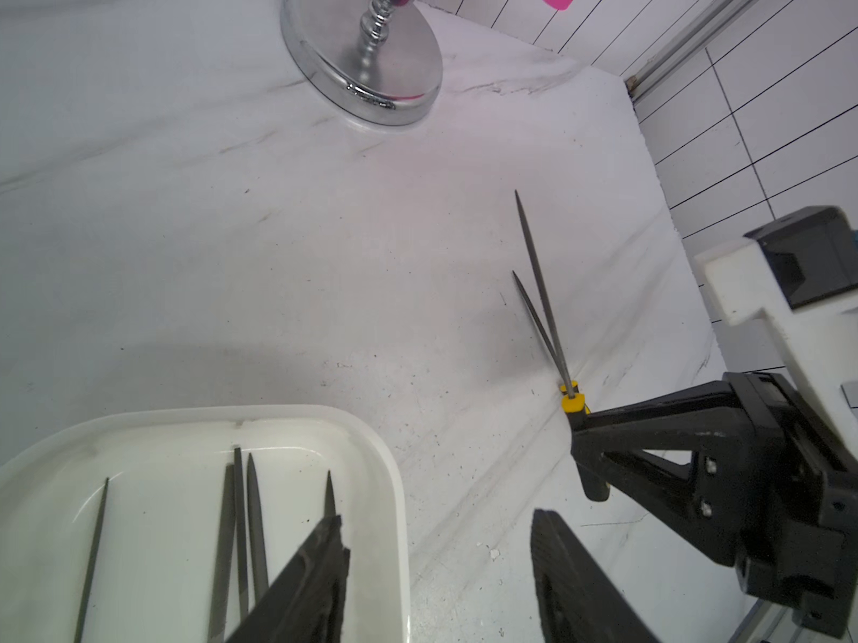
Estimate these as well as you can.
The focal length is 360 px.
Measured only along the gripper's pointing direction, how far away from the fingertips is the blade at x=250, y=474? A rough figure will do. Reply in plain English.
The axial distance from the jaws to the blade at x=250, y=474 is 9 centimeters.
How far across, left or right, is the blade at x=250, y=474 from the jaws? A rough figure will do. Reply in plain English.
To line the gripper up with the blade at x=250, y=474, it needs to move 11 centimeters to the left.
